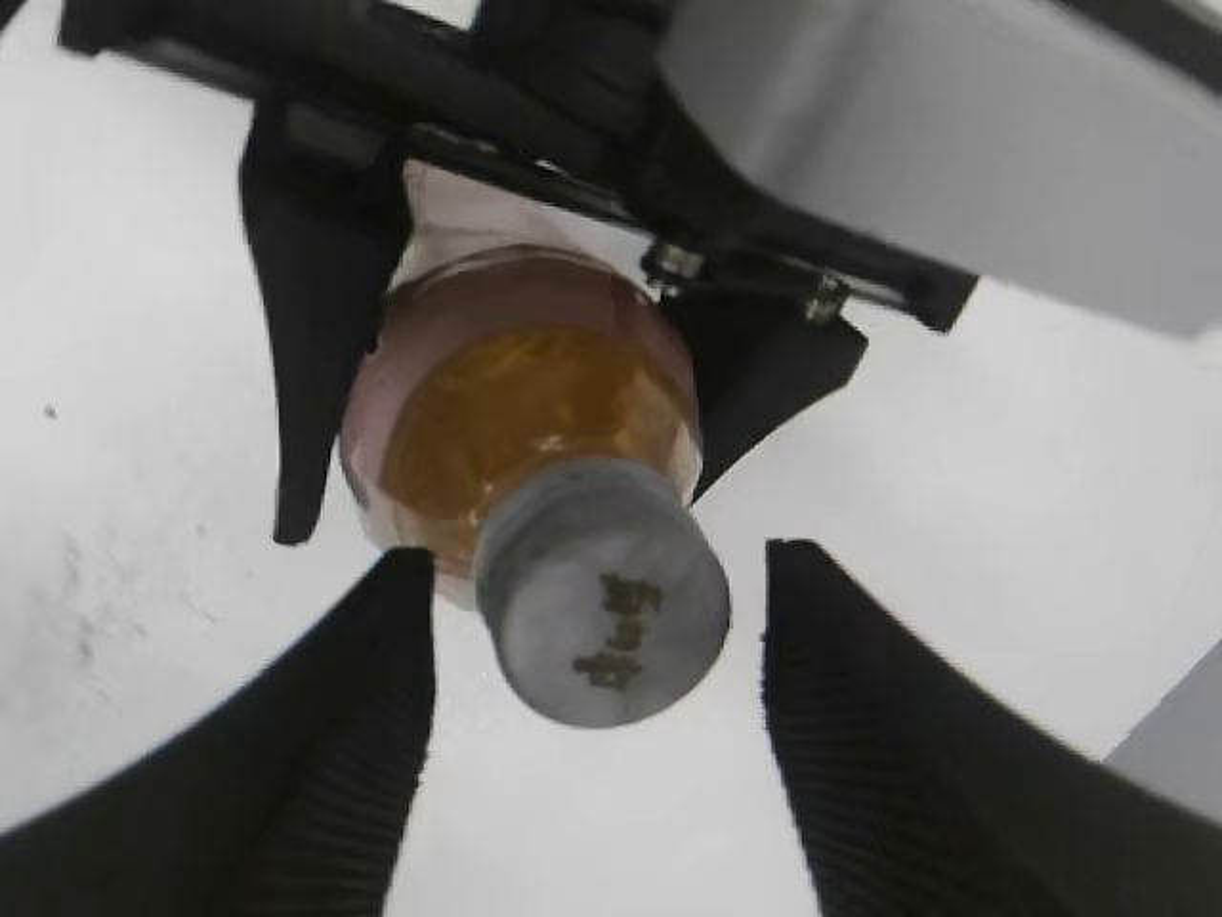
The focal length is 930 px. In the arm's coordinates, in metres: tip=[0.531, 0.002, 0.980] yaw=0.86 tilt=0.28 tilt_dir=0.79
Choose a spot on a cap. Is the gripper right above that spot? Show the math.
Cap: at (602, 614)
Spot straight below the gripper: (606, 619)
Gap right in the picture: about -0.005 m
Gap up in the picture: about 0.010 m
Picture right, in the arm's axes = (cos(yaw), sin(yaw)) = (cos(0.86), sin(0.86)) = (0.652, 0.758)
Picture up, in the arm's axes = (-sin(yaw), cos(yaw)) = (-0.758, 0.652)
Move = gap right * picture right + gap up * picture up = -0.005 * (0.652, 0.758) + 0.010 * (-0.758, 0.652) = (-0.011, 0.003) m
Target = tip + move = (0.531, 0.002) + (-0.011, 0.003) = (0.520, 0.005) m
Distance to move = sqrt((-0.011)^2 + 0.003^2) = 0.011 m
Lined up (within 0.02 m)? 0.011 < 0.02, so yes
